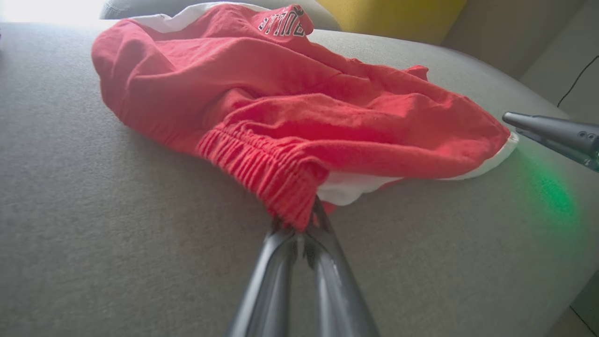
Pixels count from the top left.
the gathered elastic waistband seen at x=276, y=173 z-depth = 3.3 inches.
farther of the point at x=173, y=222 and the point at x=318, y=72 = The point at x=318, y=72.
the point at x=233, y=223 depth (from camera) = 4.9 inches.
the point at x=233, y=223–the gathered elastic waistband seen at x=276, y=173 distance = 2.2 inches.
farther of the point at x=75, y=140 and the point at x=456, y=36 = The point at x=456, y=36.
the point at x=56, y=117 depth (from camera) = 5.5 inches.
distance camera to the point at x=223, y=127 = 4.1 inches.
